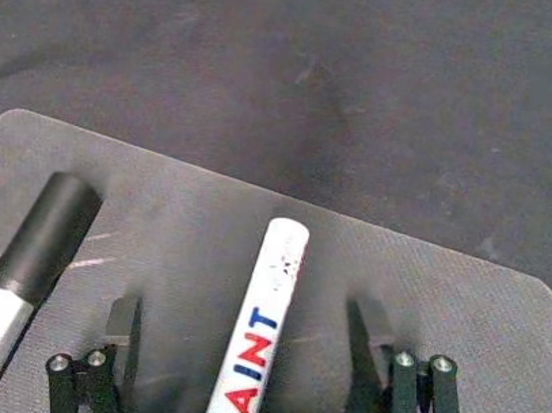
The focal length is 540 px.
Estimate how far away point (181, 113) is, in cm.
22.8
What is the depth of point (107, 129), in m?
0.22
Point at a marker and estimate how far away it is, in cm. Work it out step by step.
Pixel: (247, 363)
Opposite edges: (238, 319), (280, 333)
Span in pixels = √((280 - 238)² + (333 - 319)²) = 44 px
Physical span ≈ 1.4 cm
Depth = focal length · physical span / span in pixels = 540 · 1.4 / 44 = 17.2 cm
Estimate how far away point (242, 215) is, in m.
0.20
